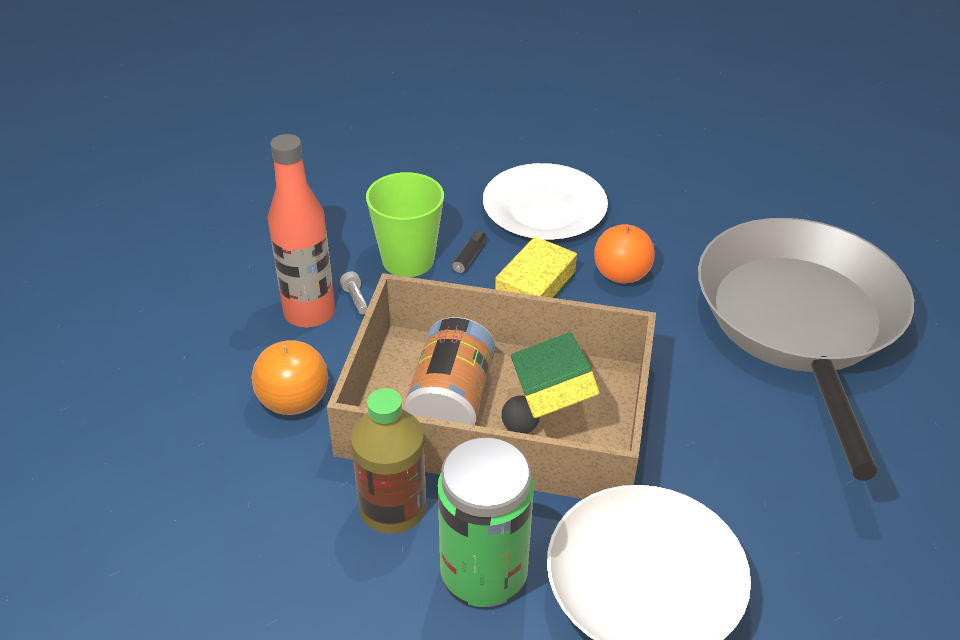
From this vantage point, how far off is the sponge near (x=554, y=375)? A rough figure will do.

Around 1.01 metres

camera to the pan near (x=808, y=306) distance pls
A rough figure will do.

Around 1.22 metres

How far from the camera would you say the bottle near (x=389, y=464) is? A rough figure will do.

Around 0.92 metres

